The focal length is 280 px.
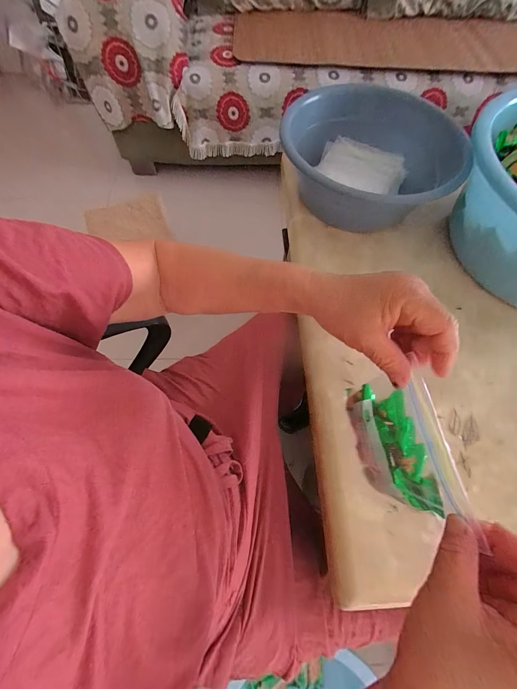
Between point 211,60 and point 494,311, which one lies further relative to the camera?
point 211,60

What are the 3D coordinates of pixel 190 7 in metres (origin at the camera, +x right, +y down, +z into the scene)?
(-0.283, -1.406, 1.164)

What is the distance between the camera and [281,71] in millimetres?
976

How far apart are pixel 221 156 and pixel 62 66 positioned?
1.02 meters

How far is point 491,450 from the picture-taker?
40.5 centimetres

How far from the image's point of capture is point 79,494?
185mm

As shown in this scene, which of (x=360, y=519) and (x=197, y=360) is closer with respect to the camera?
(x=360, y=519)

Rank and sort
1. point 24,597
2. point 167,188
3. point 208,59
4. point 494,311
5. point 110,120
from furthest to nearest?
point 167,188
point 110,120
point 208,59
point 494,311
point 24,597

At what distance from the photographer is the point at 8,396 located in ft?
0.58

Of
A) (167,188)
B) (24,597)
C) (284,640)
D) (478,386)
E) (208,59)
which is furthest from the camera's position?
(167,188)

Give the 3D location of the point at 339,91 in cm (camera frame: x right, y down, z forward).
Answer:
(16.3, -51.1, 56.3)

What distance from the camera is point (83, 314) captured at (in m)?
0.26

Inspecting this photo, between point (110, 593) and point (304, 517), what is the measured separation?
14.97 inches

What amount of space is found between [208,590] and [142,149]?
146.3cm

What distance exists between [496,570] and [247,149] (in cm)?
139.9

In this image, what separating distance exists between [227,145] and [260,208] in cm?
27.9

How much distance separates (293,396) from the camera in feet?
2.52

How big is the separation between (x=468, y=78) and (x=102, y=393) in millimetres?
1555

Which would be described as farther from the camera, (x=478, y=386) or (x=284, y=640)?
(x=478, y=386)

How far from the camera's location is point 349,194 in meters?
0.45

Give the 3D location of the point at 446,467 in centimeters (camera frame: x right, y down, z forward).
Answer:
(13.4, 8.8, 19.9)

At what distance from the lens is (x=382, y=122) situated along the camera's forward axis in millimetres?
591

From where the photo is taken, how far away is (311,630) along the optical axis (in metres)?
0.37
